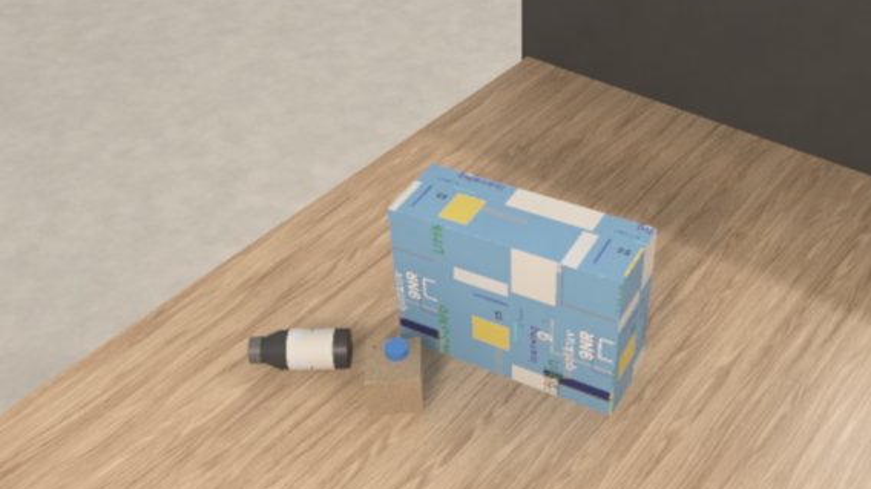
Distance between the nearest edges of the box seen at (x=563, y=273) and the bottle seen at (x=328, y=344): 0.054m
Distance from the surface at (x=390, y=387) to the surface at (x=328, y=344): 0.094m
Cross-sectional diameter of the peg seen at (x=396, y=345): 0.025m
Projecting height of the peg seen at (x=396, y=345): 0.010m
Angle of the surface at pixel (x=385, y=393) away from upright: 0 degrees
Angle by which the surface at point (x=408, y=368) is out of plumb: 89 degrees
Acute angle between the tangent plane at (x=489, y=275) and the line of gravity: 0 degrees
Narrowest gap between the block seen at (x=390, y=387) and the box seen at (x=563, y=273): 0.030m
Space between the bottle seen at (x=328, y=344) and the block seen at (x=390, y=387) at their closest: 0.022m
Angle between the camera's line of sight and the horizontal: 39 degrees
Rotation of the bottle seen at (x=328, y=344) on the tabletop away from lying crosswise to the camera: 2 degrees
